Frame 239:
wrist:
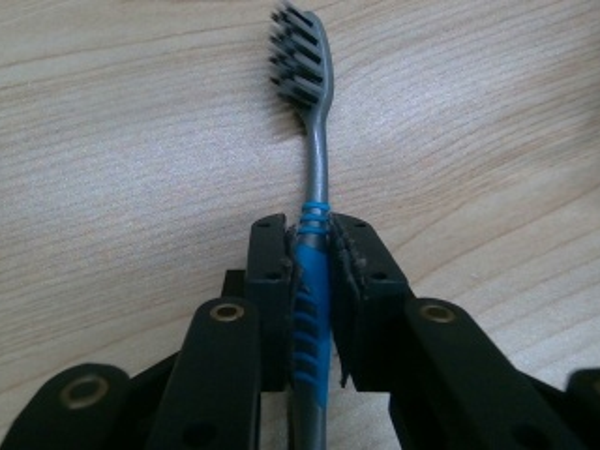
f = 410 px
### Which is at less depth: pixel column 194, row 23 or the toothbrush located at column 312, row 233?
The toothbrush located at column 312, row 233

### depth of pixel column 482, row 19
13.4 centimeters

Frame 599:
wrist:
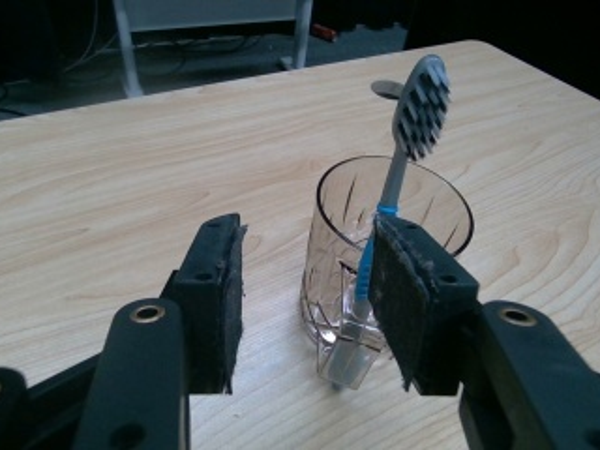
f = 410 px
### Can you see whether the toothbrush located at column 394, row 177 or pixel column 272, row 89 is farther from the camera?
Pixel column 272, row 89

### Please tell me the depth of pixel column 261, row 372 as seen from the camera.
24.0 centimeters

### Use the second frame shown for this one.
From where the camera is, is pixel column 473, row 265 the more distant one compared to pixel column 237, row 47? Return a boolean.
False

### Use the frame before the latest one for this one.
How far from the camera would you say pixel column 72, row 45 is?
11.6 centimeters

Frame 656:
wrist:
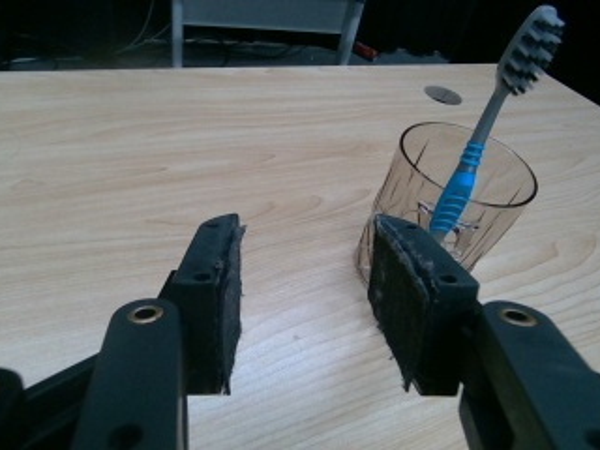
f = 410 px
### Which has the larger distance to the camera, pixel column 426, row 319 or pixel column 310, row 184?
Pixel column 310, row 184

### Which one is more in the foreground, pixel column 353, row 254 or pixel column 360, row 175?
Pixel column 353, row 254

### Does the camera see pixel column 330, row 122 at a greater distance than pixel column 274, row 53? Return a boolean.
False

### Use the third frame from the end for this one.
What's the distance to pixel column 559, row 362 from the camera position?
11.7 centimeters

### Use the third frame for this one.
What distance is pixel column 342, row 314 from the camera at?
26.6 centimeters

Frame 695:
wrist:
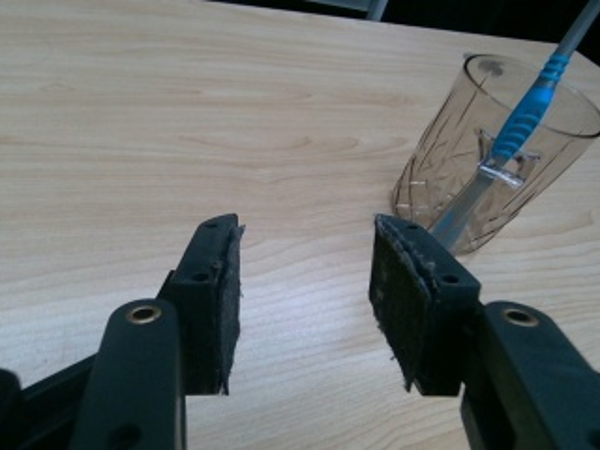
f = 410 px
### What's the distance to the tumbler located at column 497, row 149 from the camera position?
20.4 centimeters

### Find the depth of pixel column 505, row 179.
21.2 centimeters

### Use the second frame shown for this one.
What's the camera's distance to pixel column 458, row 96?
51.4 centimeters

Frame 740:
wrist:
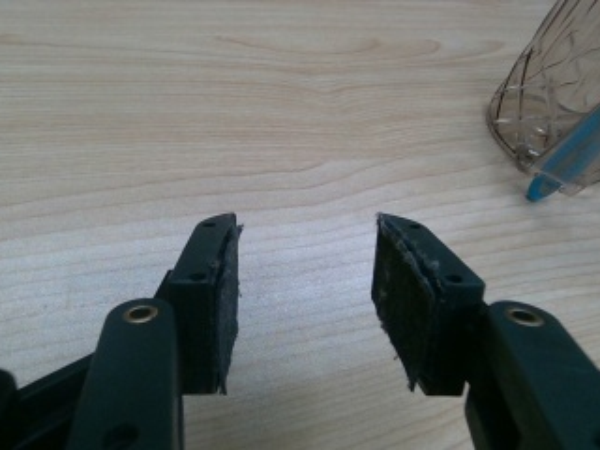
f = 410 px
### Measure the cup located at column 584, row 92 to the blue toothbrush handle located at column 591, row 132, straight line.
1.7 centimeters

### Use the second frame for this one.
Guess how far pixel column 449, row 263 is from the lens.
8.3 centimeters

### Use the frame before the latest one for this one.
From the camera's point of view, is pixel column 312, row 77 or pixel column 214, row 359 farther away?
Pixel column 312, row 77

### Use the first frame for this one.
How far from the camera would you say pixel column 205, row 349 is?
6.0 centimeters

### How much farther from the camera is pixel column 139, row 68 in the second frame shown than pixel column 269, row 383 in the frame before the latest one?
155.4 centimeters

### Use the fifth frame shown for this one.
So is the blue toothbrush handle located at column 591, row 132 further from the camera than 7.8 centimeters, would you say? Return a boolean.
True

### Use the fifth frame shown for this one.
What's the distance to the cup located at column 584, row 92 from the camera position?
17.2 centimeters

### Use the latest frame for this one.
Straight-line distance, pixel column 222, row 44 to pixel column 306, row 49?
4.8 centimeters

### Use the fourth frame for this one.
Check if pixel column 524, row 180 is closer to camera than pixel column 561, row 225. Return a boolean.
True

